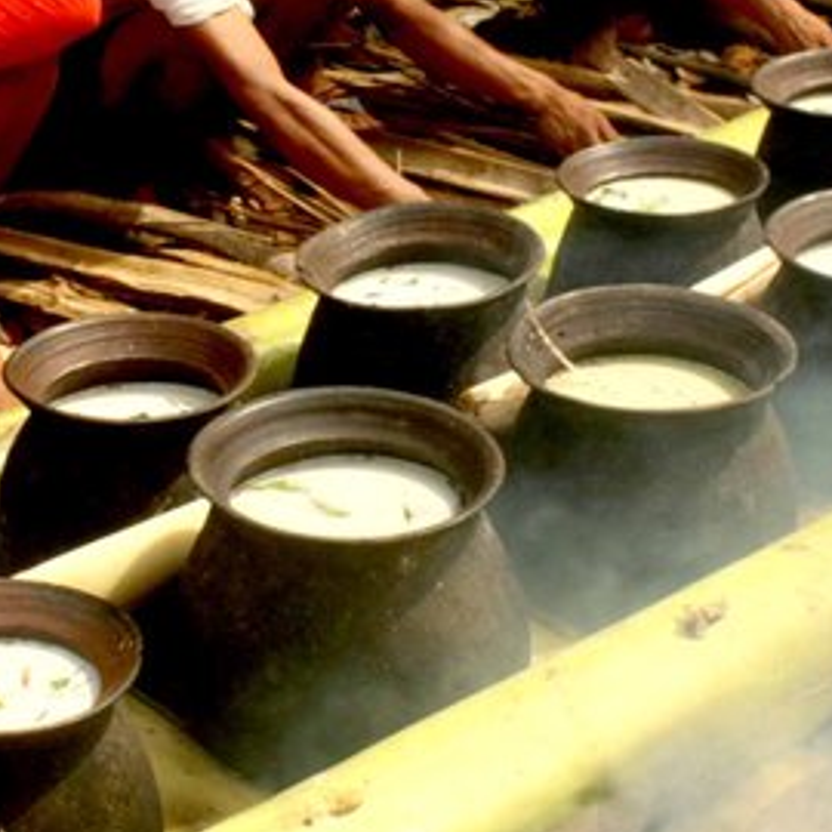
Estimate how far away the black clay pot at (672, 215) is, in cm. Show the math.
Edge pixels: (557, 180), (769, 180)
Real size ≈ 33.0 cm
Apparent size = 769 - 557 = 212 px
Focal length ≈ 2250 px
Distance = focal length × real size / apparent size = 2250 × 33.0 / 212 = 350.2 cm
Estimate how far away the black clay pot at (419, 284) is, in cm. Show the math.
Edge pixels: (295, 262), (545, 262)
Real size ≈ 35.3 cm
Apparent size = 545 - 295 = 250 px
Distance = focal length × real size / apparent size = 2250 × 35.3 / 250 = 317.7 cm
